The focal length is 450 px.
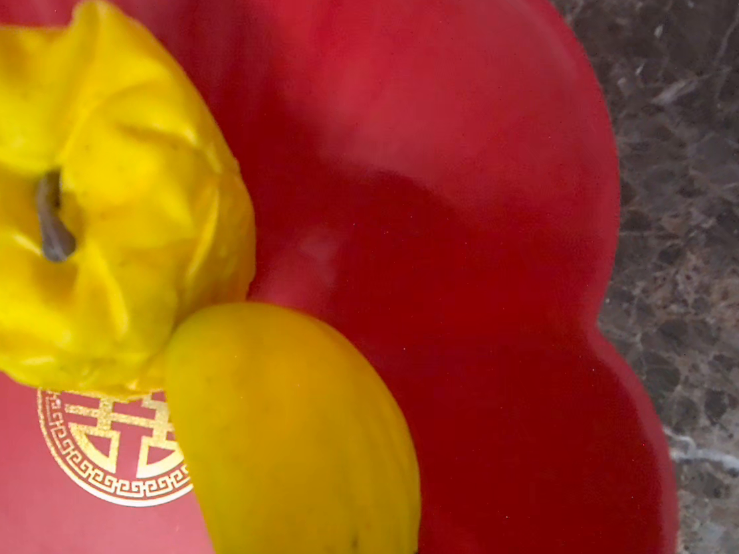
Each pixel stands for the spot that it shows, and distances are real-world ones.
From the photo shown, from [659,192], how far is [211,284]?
13.3 cm

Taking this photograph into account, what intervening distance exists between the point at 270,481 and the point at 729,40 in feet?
0.560

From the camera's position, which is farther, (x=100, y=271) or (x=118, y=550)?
(x=118, y=550)

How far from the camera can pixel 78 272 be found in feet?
0.245

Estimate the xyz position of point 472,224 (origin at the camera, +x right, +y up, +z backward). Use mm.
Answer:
(23, 11, -110)

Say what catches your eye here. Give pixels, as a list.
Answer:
- long yellow fruit (298, 460)

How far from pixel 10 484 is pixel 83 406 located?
0.110ft

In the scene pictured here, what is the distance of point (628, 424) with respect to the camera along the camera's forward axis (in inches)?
3.52

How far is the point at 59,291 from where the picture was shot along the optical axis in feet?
0.238

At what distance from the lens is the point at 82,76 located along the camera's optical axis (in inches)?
3.18

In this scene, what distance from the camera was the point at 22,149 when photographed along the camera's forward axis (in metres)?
0.076

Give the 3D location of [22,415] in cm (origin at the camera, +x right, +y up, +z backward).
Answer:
(-10.6, -3.9, -12.3)

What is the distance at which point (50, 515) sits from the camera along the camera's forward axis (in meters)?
0.124

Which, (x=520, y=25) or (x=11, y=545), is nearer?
(x=520, y=25)

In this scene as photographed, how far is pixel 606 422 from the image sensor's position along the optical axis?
0.091 metres

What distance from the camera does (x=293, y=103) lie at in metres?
0.118

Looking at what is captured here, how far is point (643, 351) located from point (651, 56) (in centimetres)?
8.1

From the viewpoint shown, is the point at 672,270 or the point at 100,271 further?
the point at 672,270
